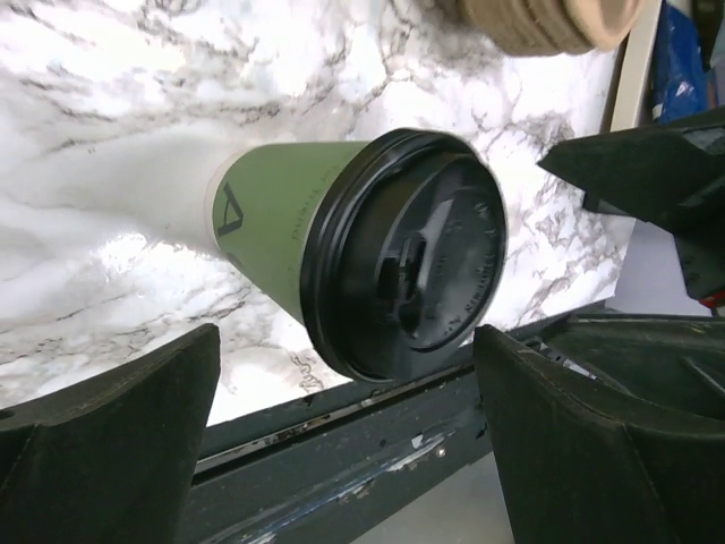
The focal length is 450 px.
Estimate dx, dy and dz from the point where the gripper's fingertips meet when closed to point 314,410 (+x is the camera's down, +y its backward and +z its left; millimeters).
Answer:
(75, -162, 30)

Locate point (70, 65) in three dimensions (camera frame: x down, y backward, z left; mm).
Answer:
(-77, -158, 106)

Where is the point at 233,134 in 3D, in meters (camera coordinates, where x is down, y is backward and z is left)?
(-0.067, -0.207, 0.062)

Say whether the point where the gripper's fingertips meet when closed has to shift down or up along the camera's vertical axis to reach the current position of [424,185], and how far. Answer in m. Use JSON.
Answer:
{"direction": "up", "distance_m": 0.045}

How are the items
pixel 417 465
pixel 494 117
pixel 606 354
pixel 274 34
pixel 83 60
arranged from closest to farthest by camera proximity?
pixel 606 354, pixel 83 60, pixel 274 34, pixel 494 117, pixel 417 465

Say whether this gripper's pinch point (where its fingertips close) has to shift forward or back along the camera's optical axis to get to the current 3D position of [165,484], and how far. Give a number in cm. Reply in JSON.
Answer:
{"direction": "back", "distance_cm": 4.1}

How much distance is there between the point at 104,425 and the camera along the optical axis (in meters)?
0.083

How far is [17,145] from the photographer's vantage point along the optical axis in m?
0.155

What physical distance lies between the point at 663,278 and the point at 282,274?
2.455 ft

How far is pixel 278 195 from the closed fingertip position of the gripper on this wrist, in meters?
0.053

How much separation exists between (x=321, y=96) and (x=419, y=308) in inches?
5.62

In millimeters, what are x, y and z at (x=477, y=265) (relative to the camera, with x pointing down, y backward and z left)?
(-4, -166, -42)

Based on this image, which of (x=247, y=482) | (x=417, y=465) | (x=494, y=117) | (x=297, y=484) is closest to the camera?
(x=247, y=482)

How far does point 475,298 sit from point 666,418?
103 millimetres

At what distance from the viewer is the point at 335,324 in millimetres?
134

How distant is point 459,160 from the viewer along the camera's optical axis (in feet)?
0.448

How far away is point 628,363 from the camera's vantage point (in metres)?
0.134

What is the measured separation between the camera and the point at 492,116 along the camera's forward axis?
0.343 m

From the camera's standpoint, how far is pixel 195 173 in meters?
0.201

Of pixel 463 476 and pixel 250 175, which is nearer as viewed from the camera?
pixel 250 175

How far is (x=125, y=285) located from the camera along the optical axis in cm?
19.4

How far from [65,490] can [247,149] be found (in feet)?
0.564

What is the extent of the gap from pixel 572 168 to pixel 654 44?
378mm

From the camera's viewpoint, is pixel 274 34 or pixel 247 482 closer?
pixel 274 34

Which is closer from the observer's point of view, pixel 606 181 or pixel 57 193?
pixel 57 193

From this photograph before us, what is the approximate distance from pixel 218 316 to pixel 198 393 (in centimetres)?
10.6

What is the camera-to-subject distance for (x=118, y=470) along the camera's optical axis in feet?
0.288
